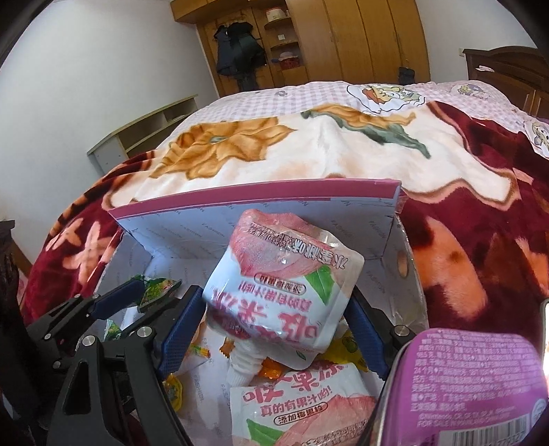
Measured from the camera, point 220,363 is 0.138 m away.
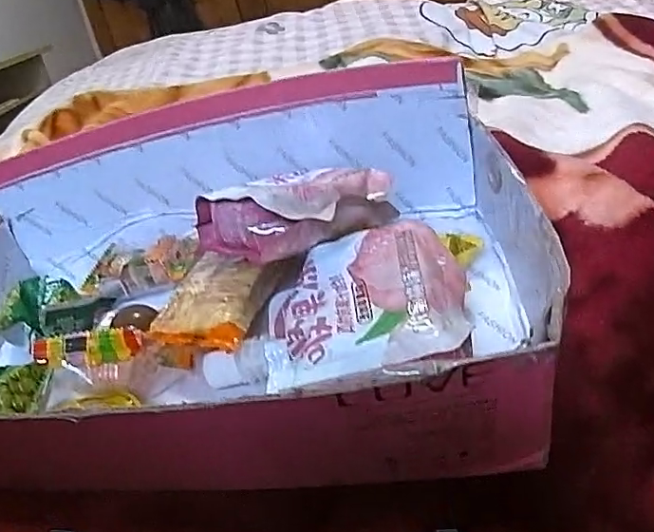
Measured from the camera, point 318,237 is 0.231 m away.
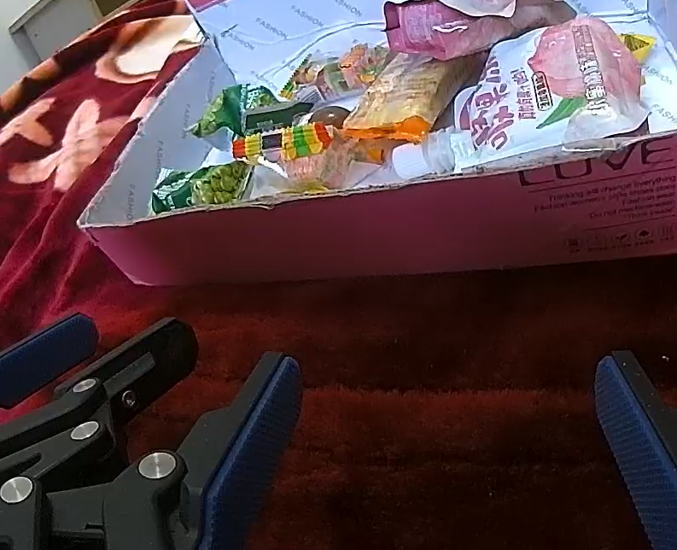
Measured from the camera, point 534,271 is 0.164 m away.
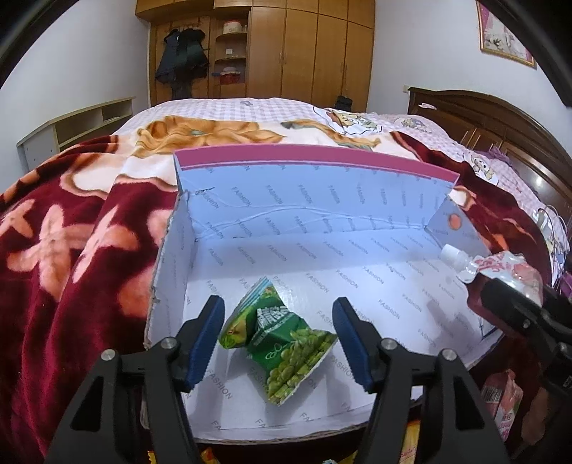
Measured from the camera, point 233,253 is 0.189 m away.
